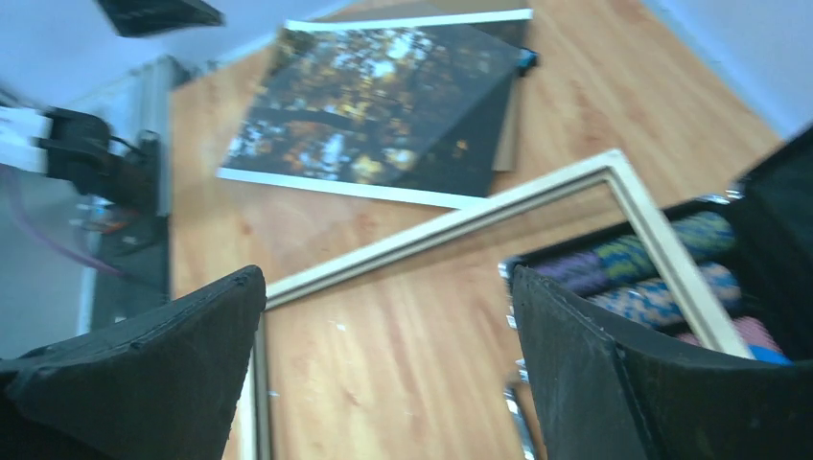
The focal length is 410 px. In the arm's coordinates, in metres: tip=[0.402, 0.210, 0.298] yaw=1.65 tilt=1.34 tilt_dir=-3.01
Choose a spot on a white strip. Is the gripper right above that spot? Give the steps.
White strip: at (407, 195)
Spot straight below the gripper: (459, 372)
Offset right in the image ~ -0.049 m
Offset up in the image ~ 0.197 m
Image right, in the arm's axes = (cos(yaw), sin(yaw)) = (cos(1.65), sin(1.65)) = (-0.079, 0.997)
Image up, in the arm's axes = (-sin(yaw), cos(yaw)) = (-0.997, -0.079)
Move = offset right * image right + offset up * image up = -0.049 * (-0.079, 0.997) + 0.197 * (-0.997, -0.079) = (-0.193, -0.064) m
New position = tip + move = (0.402, 0.210) + (-0.193, -0.064) = (0.209, 0.146) m
Distance to move = sqrt((-0.193)**2 + (-0.064)**2) = 0.203 m
Lined up (within 0.02 m)? 0.203 >= 0.02, so no
